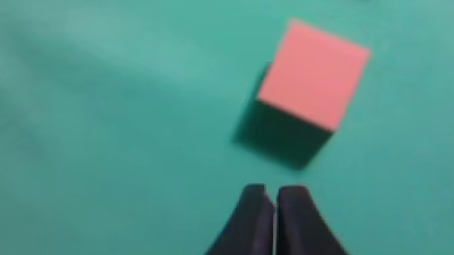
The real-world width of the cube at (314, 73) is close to 0.030 m.
